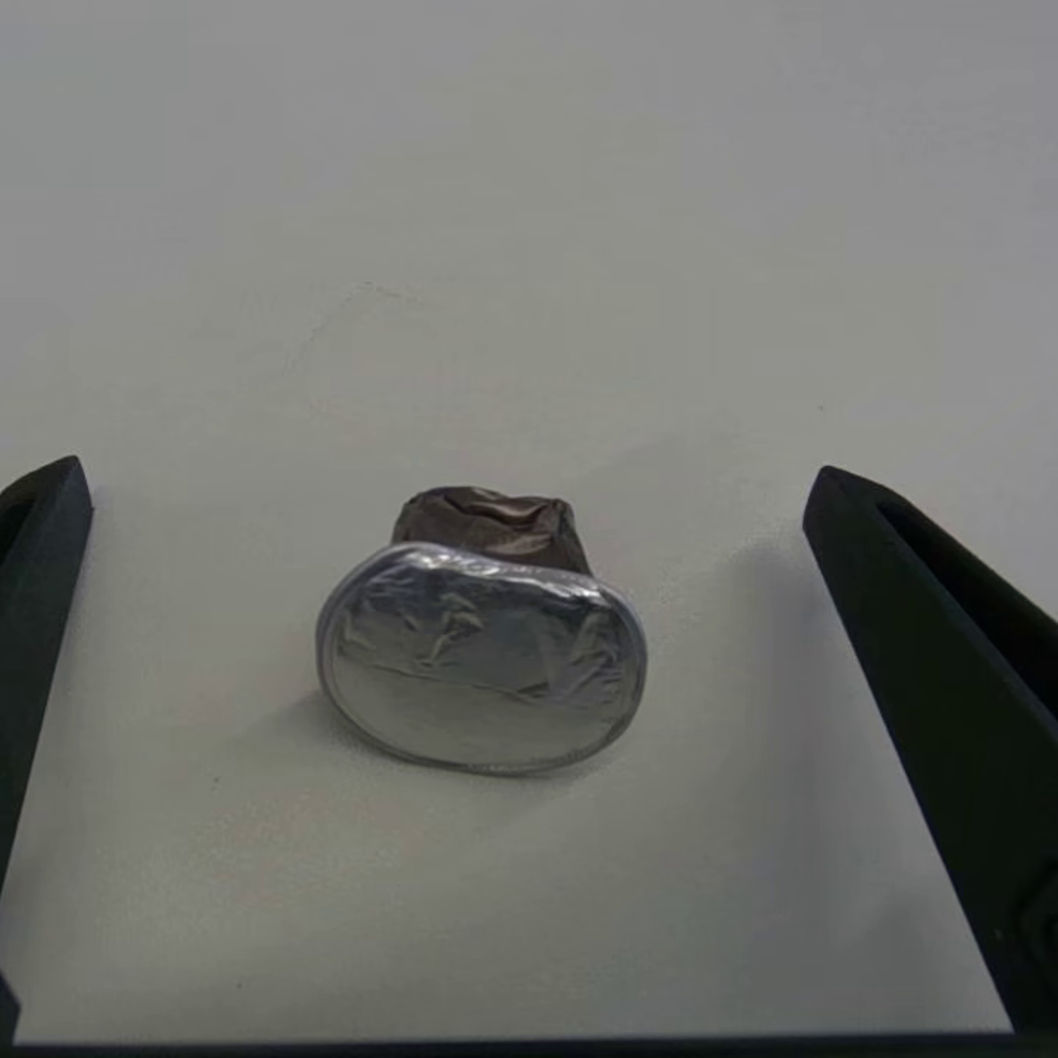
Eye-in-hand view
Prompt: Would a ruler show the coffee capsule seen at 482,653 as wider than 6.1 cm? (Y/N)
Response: N.

